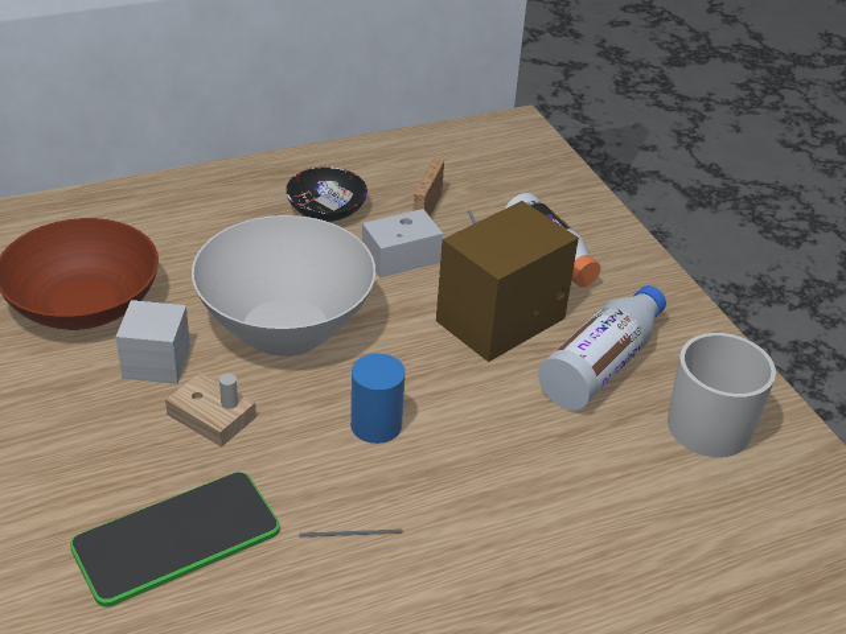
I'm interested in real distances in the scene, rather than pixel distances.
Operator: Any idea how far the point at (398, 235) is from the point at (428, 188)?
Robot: 0.078 metres
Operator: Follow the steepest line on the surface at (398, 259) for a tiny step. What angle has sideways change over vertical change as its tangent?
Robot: 0 degrees
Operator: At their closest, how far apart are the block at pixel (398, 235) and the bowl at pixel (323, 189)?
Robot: 0.038 metres
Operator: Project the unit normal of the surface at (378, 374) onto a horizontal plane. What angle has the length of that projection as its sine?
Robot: 0 degrees
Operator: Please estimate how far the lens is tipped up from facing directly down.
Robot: 50 degrees
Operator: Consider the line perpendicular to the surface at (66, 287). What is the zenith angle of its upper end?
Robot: 2 degrees
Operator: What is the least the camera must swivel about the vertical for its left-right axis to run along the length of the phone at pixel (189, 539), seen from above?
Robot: 32 degrees
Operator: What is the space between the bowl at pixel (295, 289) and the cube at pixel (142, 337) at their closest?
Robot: 0.015 metres
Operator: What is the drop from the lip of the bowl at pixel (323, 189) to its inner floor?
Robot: 0.023 metres
